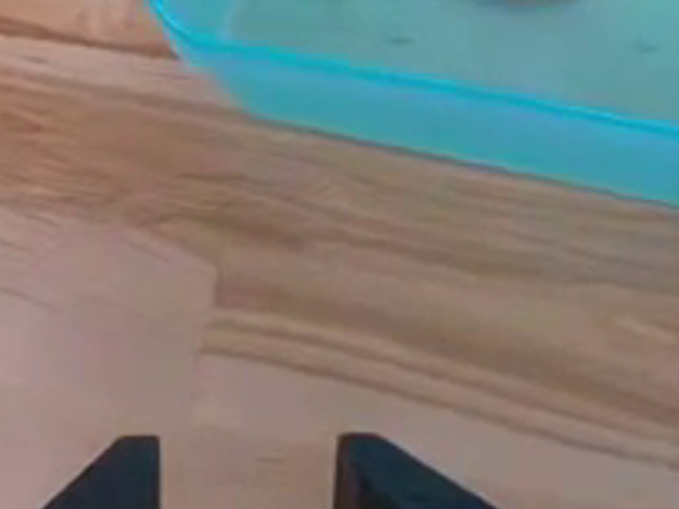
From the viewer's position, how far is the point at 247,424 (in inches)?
10.16

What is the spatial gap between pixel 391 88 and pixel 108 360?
0.102 m

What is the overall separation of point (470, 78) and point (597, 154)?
0.168 feet

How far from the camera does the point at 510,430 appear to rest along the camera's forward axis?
0.851 feet

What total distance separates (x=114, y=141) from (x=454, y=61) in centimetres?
8.6

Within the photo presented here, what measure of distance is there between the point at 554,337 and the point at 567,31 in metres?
0.075

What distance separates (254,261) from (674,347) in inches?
3.89

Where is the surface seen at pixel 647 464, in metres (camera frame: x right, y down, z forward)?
(0.069, 0.048, 0.259)

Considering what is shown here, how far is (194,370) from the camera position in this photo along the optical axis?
0.260m

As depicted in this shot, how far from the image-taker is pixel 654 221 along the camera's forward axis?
0.269 metres

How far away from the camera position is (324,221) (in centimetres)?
26.7

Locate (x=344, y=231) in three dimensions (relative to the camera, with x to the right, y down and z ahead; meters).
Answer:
(0.000, -0.005, 0.266)

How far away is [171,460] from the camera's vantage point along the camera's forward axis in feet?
0.840

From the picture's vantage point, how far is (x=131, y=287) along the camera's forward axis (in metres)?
0.263

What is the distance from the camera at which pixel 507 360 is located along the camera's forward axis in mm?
262

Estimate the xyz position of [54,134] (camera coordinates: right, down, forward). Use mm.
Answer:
(-73, -31, 269)

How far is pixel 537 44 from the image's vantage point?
275 mm

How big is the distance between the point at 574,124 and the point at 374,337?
79 mm
